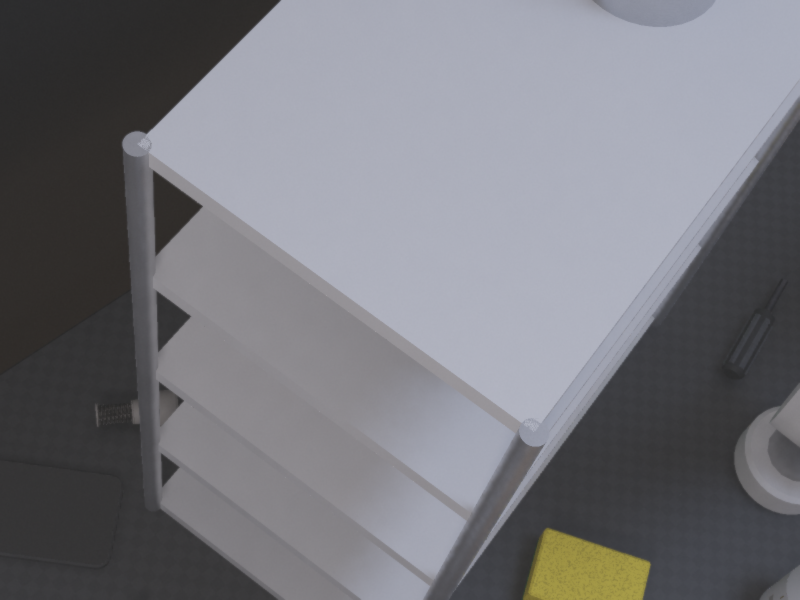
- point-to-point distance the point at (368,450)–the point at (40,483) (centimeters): 36.1
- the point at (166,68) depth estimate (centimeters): 127.3
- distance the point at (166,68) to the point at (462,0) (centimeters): 53.2
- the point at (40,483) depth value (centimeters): 121.0
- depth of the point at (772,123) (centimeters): 94.8
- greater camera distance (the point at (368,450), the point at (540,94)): point at (368,450)
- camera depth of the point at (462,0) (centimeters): 79.2
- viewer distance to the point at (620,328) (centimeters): 87.4
